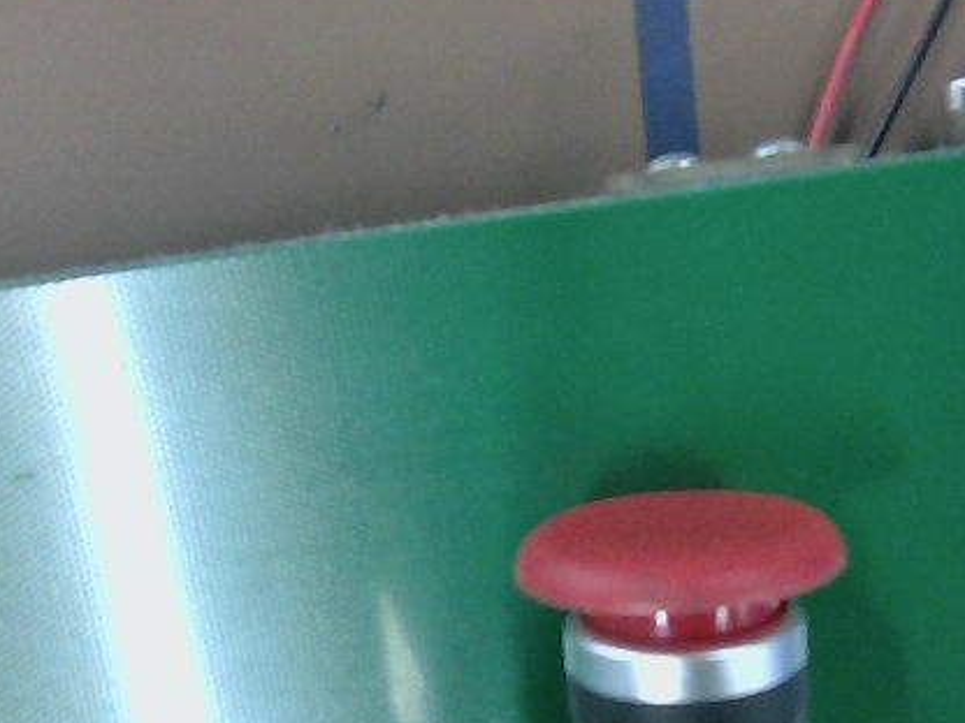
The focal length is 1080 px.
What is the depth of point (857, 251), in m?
0.146
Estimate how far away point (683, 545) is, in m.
0.131
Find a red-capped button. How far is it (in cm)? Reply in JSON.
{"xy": [655, 568], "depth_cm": 12.7}
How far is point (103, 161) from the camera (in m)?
0.212
